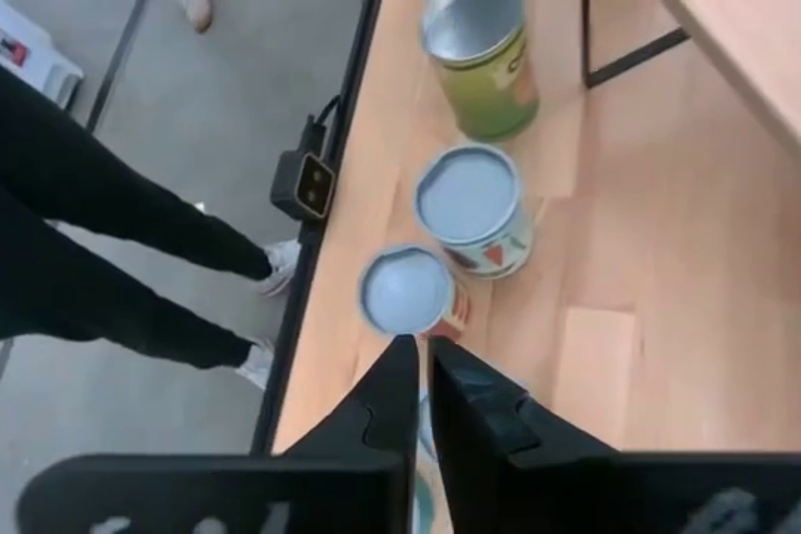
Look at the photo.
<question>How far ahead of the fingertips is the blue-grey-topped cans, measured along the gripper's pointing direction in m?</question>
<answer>The blue-grey-topped cans: 0.190 m.</answer>
